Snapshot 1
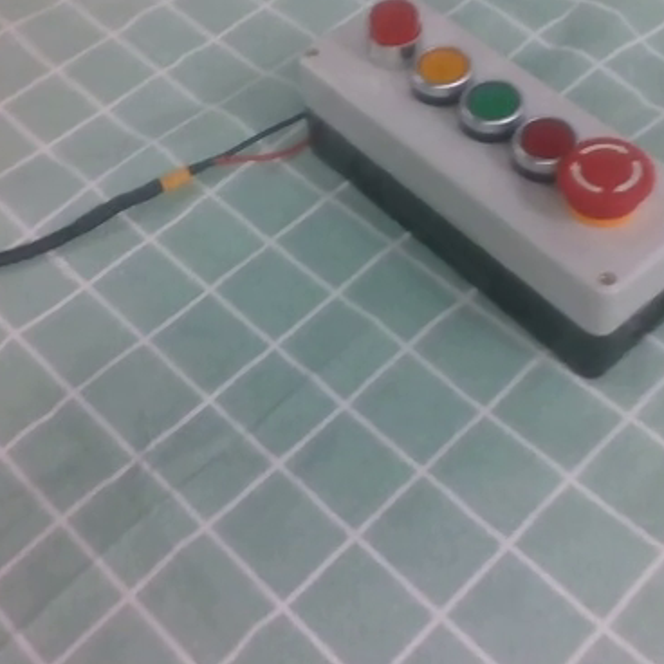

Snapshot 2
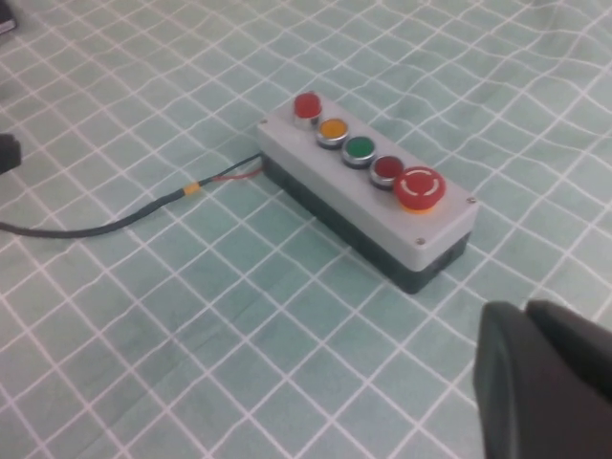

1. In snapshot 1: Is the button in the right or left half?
right
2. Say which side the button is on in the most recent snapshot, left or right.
right
